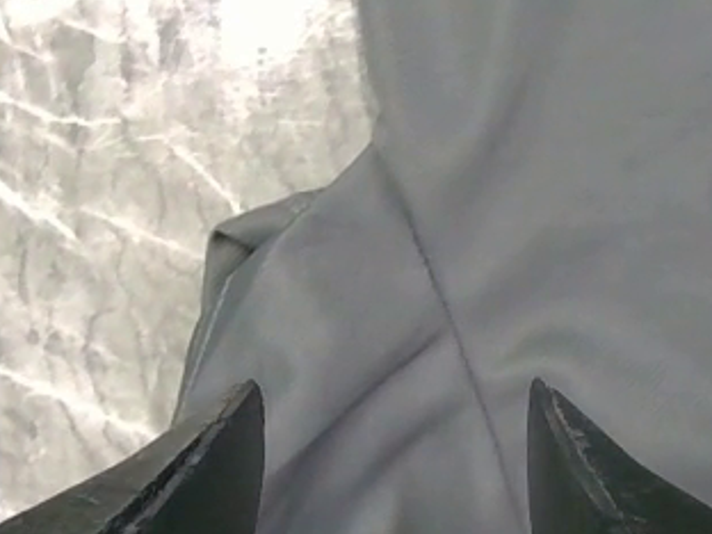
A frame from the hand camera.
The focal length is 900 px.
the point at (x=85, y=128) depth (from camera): 0.243 m.
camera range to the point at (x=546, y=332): 0.230 m.
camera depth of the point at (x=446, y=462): 0.231 m.
